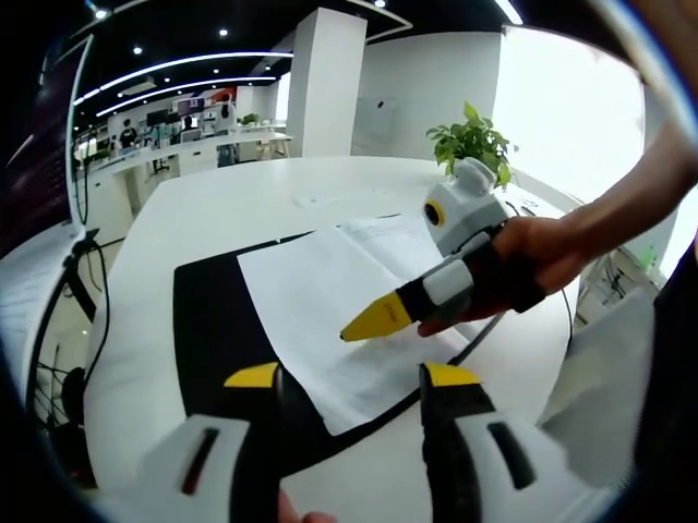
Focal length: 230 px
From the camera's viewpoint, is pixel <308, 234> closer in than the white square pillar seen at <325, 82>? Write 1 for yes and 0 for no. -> 1
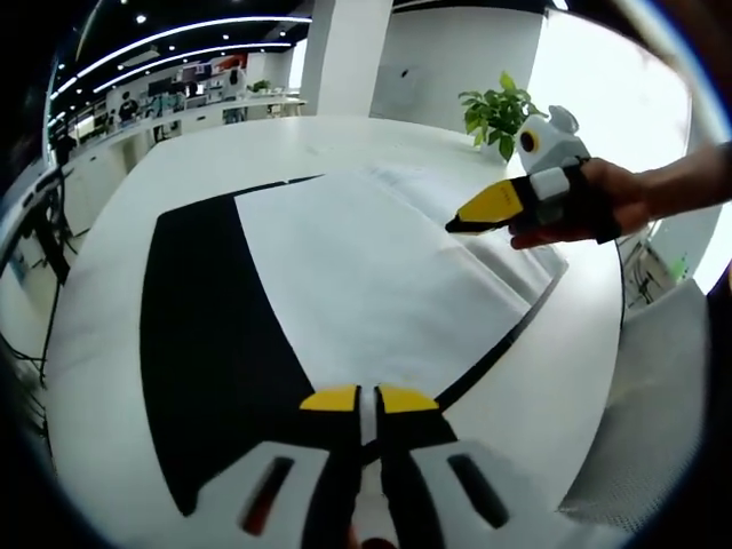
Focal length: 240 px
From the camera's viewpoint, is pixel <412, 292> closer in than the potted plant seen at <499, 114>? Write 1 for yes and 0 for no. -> 1
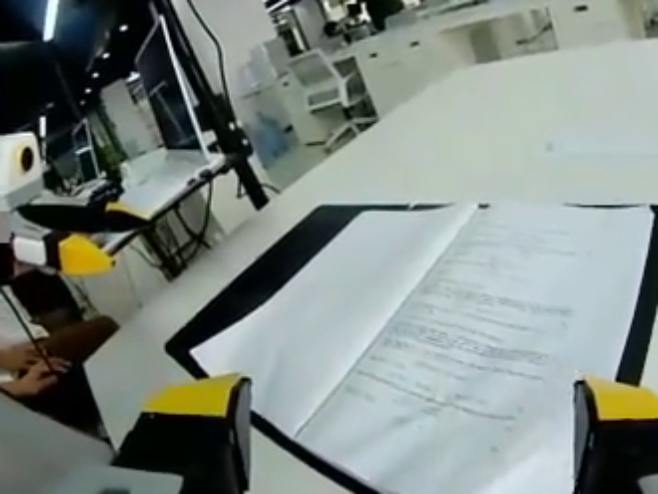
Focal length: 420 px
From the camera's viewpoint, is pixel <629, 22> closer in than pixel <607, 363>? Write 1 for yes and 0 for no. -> 0
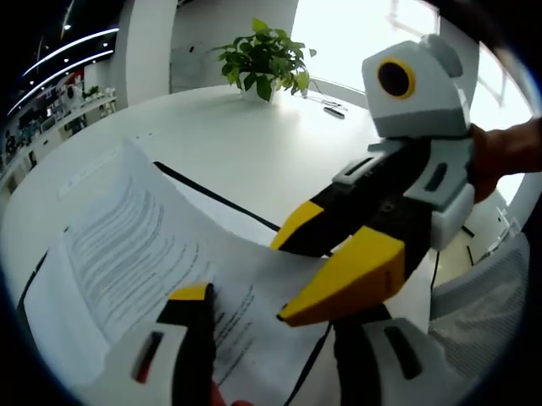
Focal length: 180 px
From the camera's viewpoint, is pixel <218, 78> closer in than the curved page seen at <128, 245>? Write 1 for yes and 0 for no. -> 0
